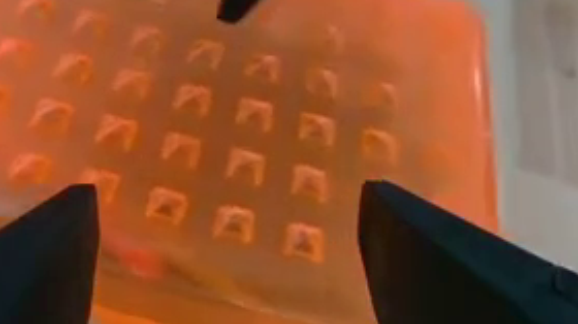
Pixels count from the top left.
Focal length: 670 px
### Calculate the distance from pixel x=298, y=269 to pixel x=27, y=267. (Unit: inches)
About 4.3 in apart.

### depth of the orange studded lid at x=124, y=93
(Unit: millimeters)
Somewhere near 186 mm.

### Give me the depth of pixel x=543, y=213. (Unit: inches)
10.6 in or so.

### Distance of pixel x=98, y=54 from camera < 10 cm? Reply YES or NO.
NO

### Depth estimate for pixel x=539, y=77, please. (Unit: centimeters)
Roughly 30.8 cm from the viewpoint.

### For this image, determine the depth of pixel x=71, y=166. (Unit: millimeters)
I'd say 171 mm.

